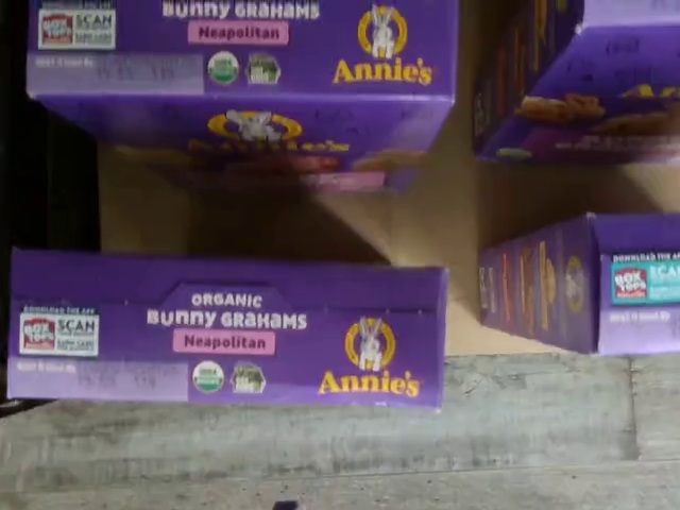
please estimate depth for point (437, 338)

19.8 cm

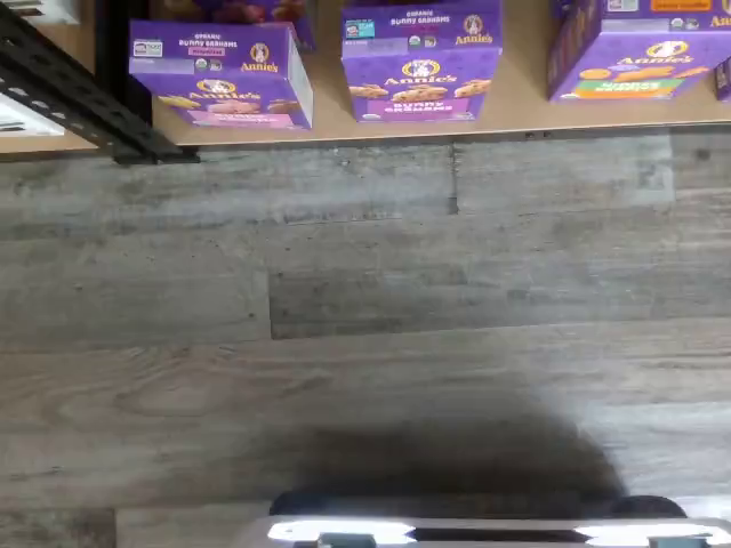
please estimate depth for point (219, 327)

85.7 cm

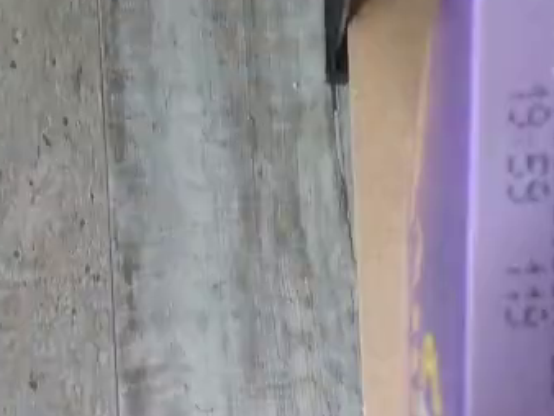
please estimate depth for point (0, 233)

37.4 cm

